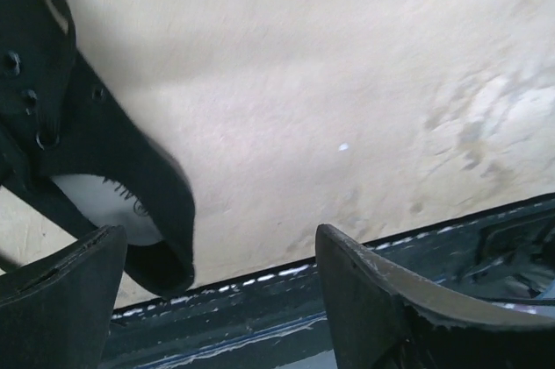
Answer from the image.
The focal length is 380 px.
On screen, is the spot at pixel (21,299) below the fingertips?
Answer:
yes
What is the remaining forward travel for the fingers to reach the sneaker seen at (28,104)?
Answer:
41 mm
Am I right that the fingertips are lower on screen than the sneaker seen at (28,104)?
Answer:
yes
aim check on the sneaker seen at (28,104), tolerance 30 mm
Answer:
no
